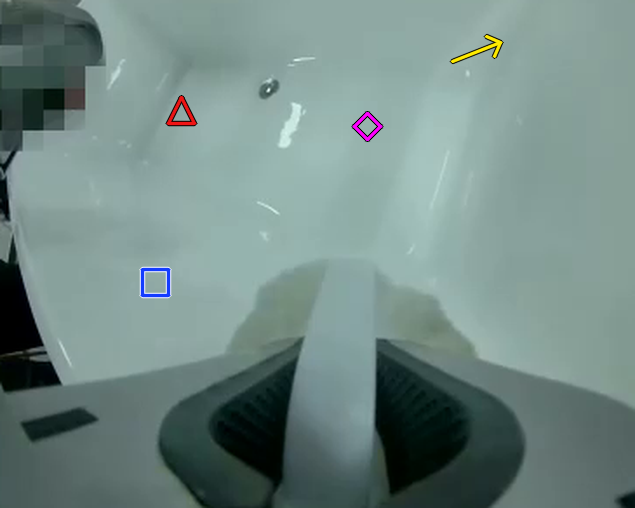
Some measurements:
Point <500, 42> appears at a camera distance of 30.5 centimeters.
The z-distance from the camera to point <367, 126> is 53.5 centimeters.
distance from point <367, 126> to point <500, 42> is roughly 32.1 centimeters
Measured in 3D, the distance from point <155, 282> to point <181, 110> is 57.5 centimeters.
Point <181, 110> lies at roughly 79.2 centimeters from the camera.
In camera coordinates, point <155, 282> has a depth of 72.2 centimeters.
